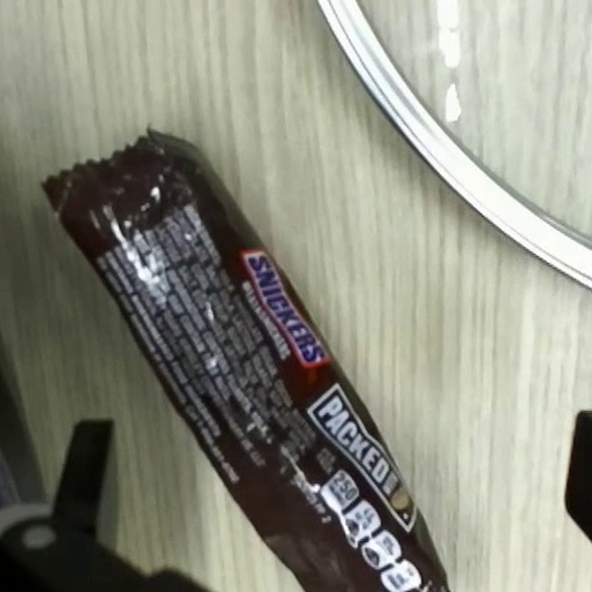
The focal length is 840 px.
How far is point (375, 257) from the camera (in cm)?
19.7
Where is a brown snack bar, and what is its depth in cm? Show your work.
Position in the image: (231, 344)
Opposite edges: (199, 436), (330, 355)
Apparent size = √((330 - 199)² + (436 - 355)²) = 154 px
Real size ≈ 3.5 cm
Depth = focal length × real size / apparent size = 840 × 3.5 / 154 = 19.1 cm
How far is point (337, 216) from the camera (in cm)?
19.5
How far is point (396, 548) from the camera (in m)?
0.19
